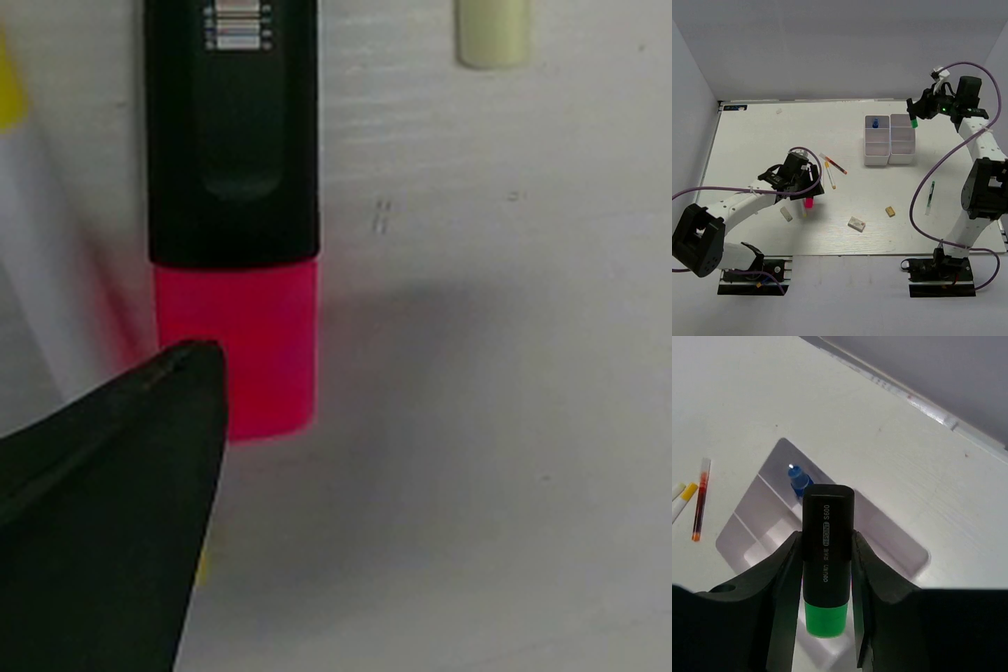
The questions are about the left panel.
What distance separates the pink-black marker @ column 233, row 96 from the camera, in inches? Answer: 7
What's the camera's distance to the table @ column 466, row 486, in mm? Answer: 228
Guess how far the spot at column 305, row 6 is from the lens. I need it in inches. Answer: 7
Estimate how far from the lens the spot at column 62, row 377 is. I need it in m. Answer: 0.20
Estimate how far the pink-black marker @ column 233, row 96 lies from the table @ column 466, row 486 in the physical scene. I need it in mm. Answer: 100
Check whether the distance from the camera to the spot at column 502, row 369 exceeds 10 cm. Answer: yes
